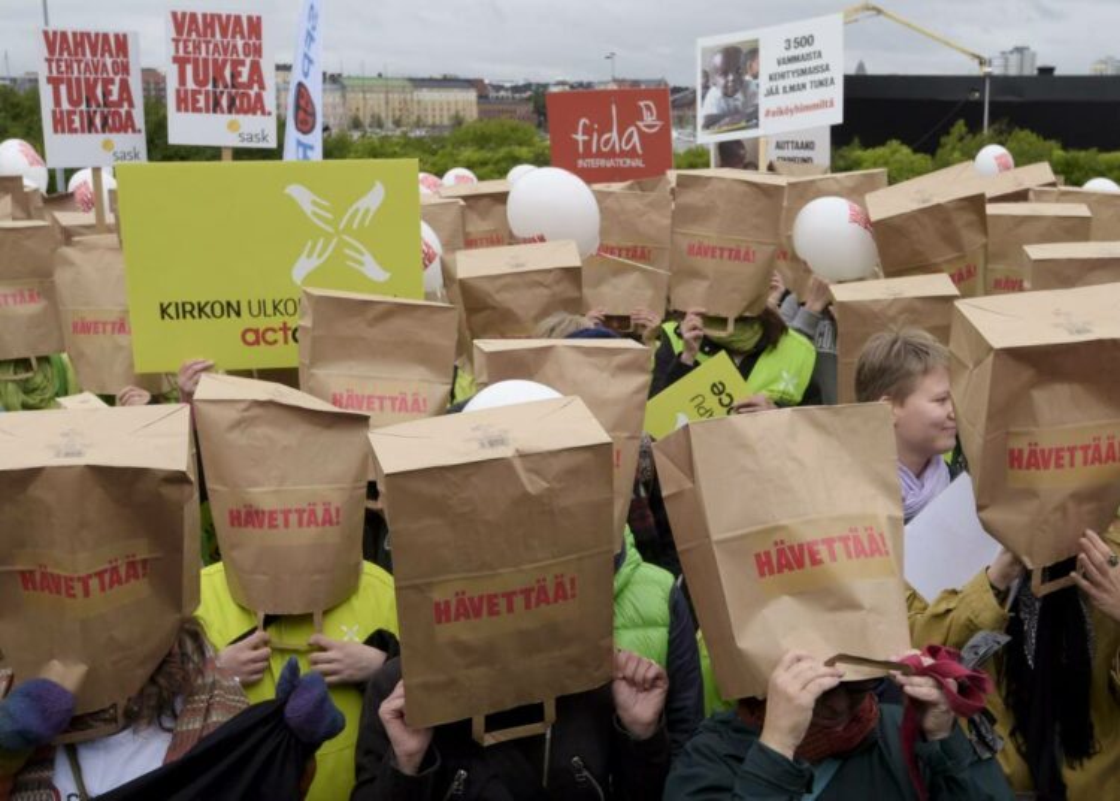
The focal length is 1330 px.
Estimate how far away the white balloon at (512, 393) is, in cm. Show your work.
Edge pixels: (462, 408), (560, 393)
Physical size ≈ 19.7 cm
Size in pixels = √((560 − 462)² + (408 − 393)²) = 99 px
Depth = focal length × physical size / size in pixels = 1330 × 19.7 / 99 = 264.7 cm
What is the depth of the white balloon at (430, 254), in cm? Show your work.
Edge pixels: (430, 225), (433, 298)
Physical size ≈ 30.5 cm
Size in pixels = √((433 − 430)² + (298 − 225)²) = 73 px
Depth = focal length × physical size / size in pixels = 1330 × 30.5 / 73 = 555.7 cm
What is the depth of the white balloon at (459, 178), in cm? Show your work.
Edge pixels: (441, 179), (476, 176)
Physical size ≈ 30.1 cm
Size in pixels = √((476 − 441)² + (179 − 176)²) = 35 px
Depth = focal length × physical size / size in pixels = 1330 × 30.1 / 35 = 1143.8 cm
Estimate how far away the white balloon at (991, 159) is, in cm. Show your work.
Edge pixels: (973, 160), (1014, 160)
Physical size ≈ 31.8 cm
Size in pixels = 1014 − 973 = 41 px
Depth = focal length × physical size / size in pixels = 1330 × 31.8 / 41 = 1031.6 cm
